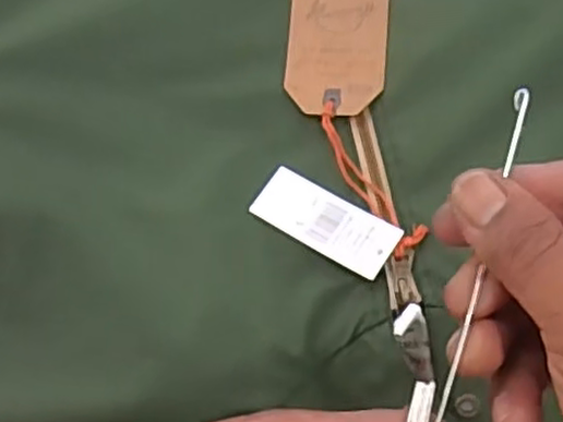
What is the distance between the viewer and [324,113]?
1.427 ft

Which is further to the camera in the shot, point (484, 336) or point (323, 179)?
point (323, 179)

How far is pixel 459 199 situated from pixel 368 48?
0.255 meters

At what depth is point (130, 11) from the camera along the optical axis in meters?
0.472

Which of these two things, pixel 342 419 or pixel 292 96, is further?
pixel 292 96

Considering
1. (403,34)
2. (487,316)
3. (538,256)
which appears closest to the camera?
(538,256)

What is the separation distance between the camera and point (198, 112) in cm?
44.5

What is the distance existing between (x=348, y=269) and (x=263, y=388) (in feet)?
0.247

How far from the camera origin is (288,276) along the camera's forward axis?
0.405 metres

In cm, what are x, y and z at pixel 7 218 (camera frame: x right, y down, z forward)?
(-14.1, 0.4, 41.4)

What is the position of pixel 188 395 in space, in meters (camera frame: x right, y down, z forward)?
(-0.047, 0.093, 0.391)

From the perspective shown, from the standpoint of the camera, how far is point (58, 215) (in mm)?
416

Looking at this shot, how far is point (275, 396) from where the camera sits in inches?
15.57

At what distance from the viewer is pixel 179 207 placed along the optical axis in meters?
0.424

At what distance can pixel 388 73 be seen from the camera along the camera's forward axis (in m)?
0.439

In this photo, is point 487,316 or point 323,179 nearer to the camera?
point 487,316

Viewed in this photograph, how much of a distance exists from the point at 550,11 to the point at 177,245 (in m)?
0.244

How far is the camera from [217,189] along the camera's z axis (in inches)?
16.90

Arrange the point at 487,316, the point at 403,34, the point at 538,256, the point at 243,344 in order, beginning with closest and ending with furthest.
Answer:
1. the point at 538,256
2. the point at 487,316
3. the point at 243,344
4. the point at 403,34

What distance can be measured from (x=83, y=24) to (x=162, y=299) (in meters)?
0.179

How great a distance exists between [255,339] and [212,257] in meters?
0.051

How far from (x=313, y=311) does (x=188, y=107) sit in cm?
14.1

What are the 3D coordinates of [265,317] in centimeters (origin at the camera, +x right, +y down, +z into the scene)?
(-0.8, 5.6, 40.0)
